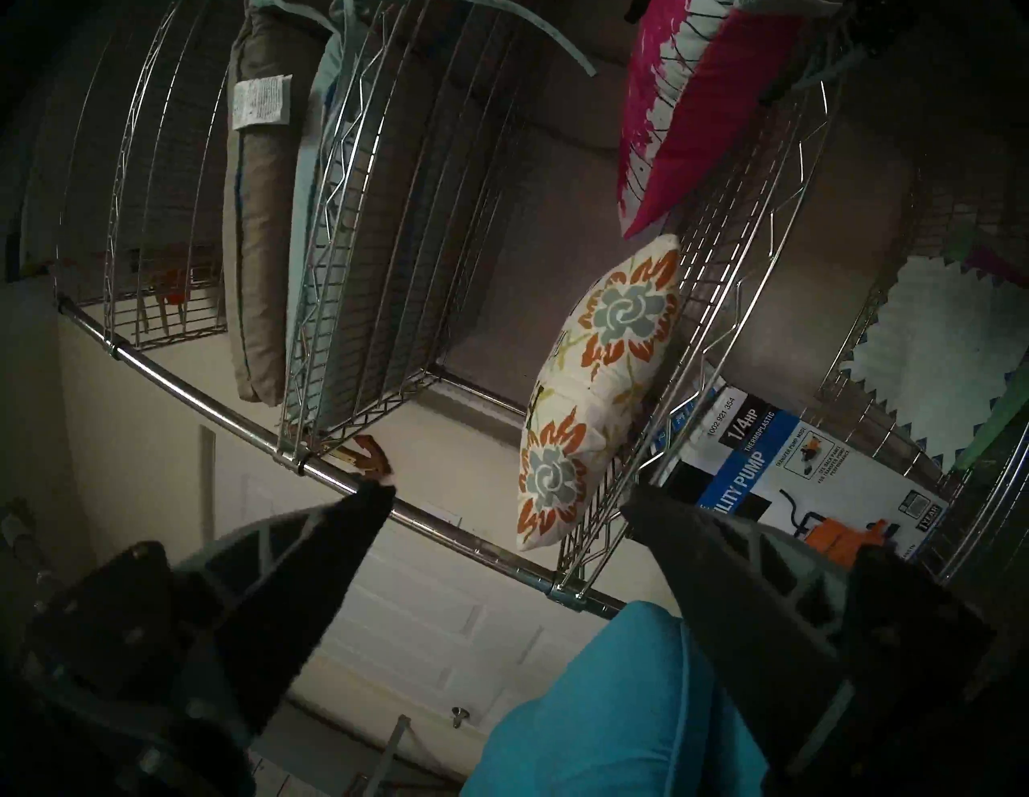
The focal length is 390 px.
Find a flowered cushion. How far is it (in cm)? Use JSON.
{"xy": [598, 372], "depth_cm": 36.1}
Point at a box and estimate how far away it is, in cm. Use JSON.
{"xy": [755, 463], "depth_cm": 36.4}
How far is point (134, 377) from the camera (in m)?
1.192
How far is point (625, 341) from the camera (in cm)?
35.3
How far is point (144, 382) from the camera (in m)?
1.183
